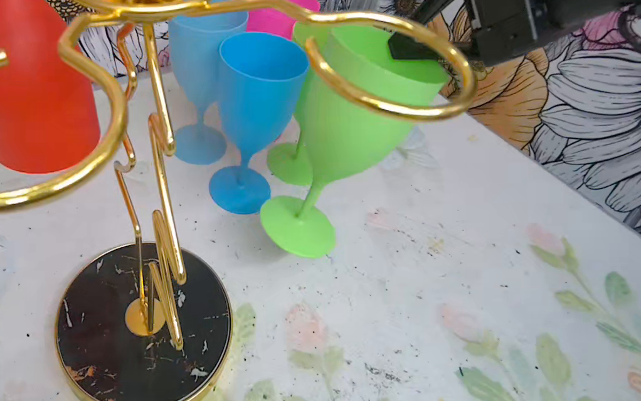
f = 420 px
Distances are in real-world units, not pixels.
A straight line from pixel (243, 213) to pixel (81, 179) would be 407 mm long.
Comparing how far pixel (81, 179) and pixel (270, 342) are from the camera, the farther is pixel (270, 342).
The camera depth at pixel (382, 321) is 444 mm.
